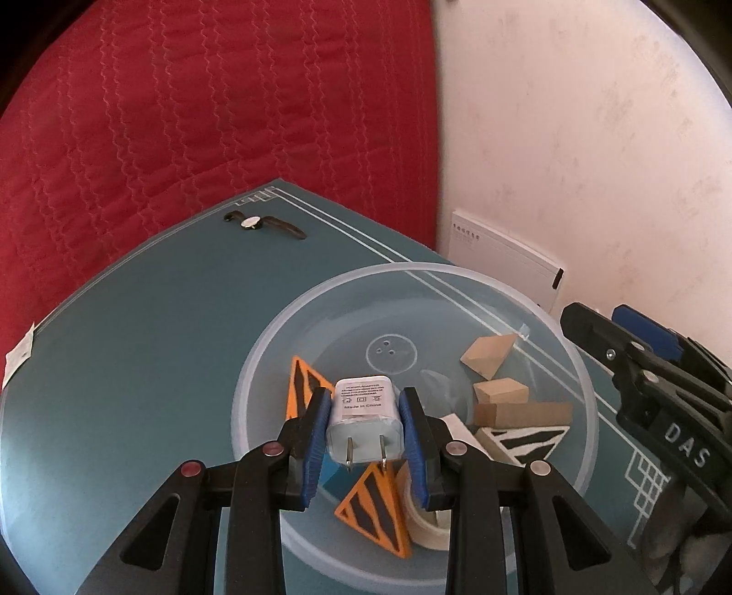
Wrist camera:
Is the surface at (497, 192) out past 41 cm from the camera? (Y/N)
Y

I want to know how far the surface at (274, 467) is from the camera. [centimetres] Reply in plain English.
Around 7.0 cm.

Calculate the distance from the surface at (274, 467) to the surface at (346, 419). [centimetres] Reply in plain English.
About 3.5 cm, straight-line.

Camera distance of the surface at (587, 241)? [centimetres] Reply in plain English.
Close to 50.5 cm.

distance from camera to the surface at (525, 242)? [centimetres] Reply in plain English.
I'd estimate 66.8 cm.

